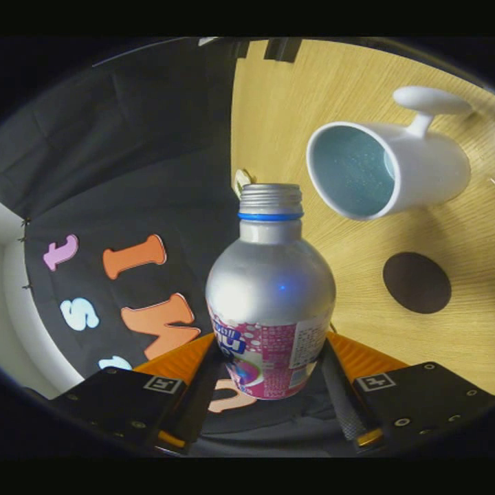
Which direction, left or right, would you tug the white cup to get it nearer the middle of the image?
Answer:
left
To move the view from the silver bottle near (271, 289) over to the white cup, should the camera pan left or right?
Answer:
right
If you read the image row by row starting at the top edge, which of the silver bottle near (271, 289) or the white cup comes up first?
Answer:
the white cup
